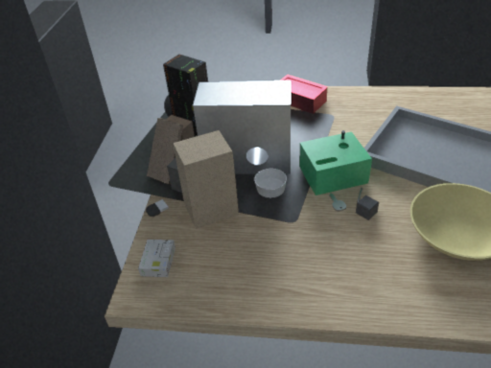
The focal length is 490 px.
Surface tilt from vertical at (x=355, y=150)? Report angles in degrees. 90
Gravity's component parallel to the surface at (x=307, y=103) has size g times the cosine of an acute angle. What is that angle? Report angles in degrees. 0
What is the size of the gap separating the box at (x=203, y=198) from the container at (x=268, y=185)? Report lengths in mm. 48
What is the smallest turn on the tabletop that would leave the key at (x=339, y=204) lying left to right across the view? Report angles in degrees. 71
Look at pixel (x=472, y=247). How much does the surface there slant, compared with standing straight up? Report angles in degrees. 88
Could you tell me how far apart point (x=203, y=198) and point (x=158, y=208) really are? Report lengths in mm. 103
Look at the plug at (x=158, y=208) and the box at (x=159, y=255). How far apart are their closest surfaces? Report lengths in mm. 65
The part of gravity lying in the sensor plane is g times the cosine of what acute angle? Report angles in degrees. 42
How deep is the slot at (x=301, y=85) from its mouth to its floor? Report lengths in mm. 3
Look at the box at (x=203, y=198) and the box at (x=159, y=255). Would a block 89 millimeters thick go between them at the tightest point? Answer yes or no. No
